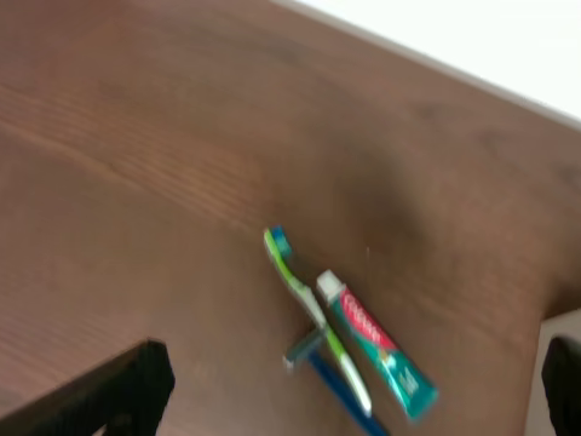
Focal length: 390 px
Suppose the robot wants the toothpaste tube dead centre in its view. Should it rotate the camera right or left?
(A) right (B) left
A
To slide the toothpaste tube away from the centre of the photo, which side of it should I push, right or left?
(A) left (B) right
A
